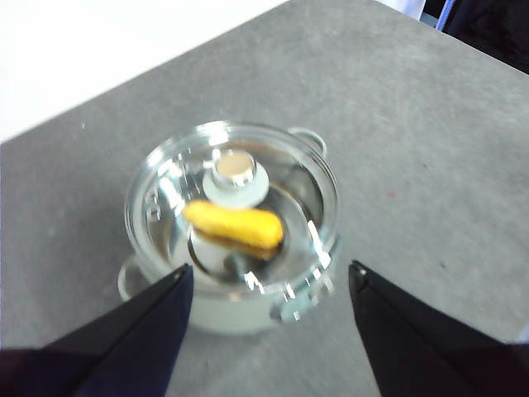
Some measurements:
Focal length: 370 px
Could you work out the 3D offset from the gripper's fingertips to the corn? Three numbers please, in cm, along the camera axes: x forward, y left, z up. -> (34.9, 1.8, -1.0)
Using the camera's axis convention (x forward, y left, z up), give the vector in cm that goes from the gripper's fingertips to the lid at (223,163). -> (25.6, 4.9, 6.4)
